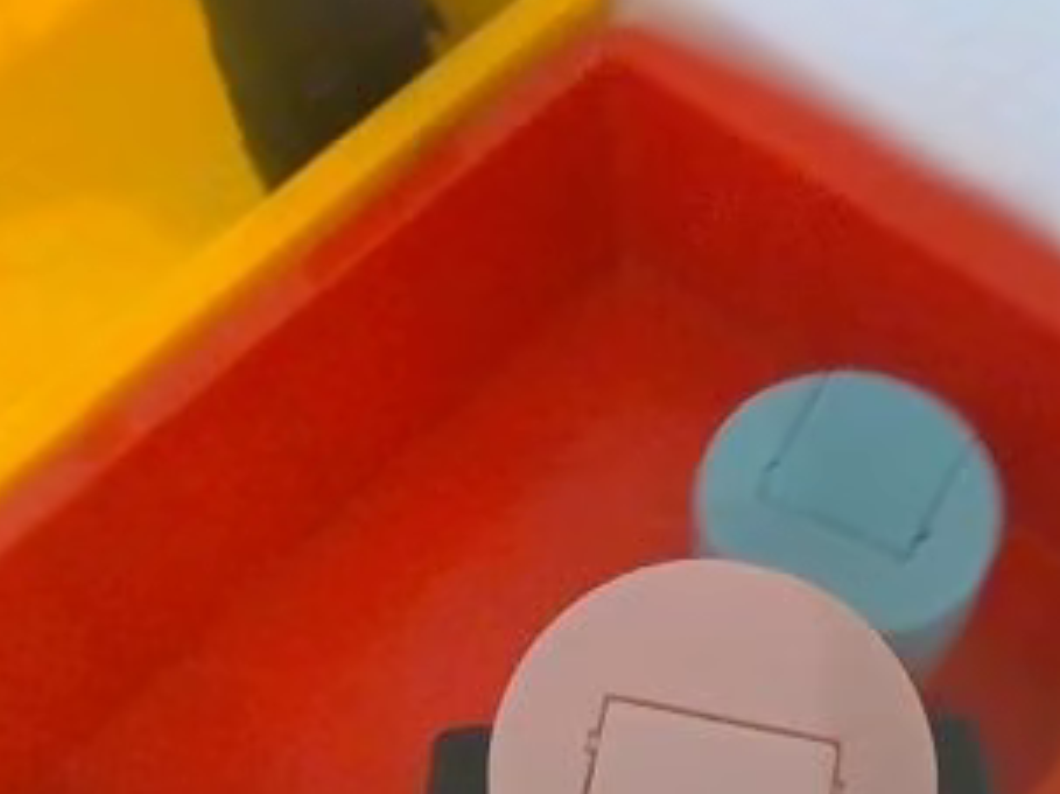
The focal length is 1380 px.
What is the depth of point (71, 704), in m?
0.28
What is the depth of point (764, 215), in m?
0.29
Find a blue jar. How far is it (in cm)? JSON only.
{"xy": [851, 515], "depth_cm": 22.1}
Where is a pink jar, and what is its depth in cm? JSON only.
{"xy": [715, 792], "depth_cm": 14.8}
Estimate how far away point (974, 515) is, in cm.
21.9
